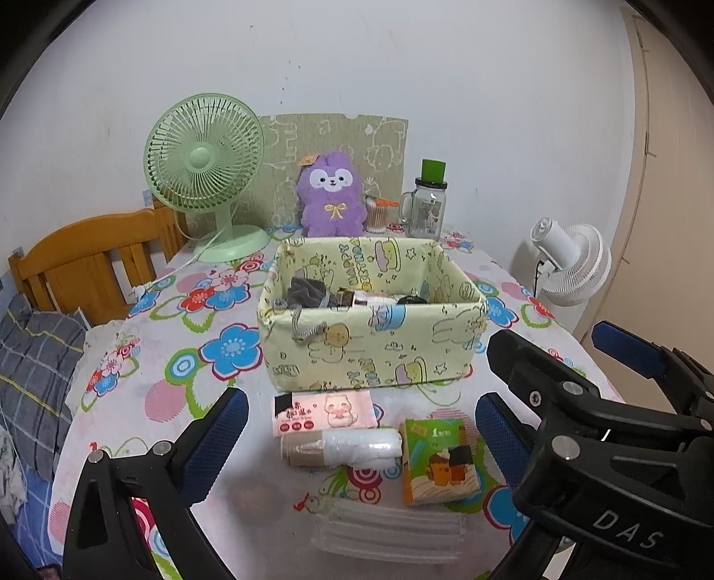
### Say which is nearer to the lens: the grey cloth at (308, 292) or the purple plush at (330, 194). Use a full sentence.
In the depth comparison of the grey cloth at (308, 292) and the purple plush at (330, 194), the closer one is the grey cloth.

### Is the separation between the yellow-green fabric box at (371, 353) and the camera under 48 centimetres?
Yes

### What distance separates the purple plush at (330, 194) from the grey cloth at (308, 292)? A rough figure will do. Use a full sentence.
Measured in 3D, the distance from the purple plush at (330, 194) to the grey cloth at (308, 292) is 34 centimetres.

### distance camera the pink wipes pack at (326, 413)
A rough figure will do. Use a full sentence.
Looking through the camera, the pink wipes pack at (326, 413) is about 23 centimetres away.

